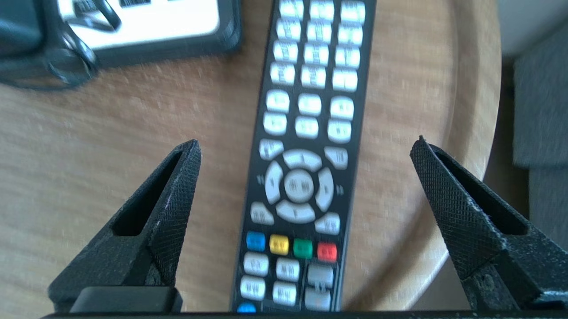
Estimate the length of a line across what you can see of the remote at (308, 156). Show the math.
True size ~ 5.2 cm
Endpoints: (252, 149), (356, 162)
Apparent size = sqrt((356 - 252)**2 + (162 - 149)**2) = 105 px
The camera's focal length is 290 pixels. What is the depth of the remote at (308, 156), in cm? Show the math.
Depth = focal length * true size / apparent size = 290 * 5.2 / 105 = 14.4 cm
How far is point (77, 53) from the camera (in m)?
0.143
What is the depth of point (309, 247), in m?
0.136
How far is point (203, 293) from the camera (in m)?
0.161
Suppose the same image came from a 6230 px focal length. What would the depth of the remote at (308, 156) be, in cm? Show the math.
Depth = focal length * true size / apparent size = 6230 * 5.2 / 105 = 308.5 cm
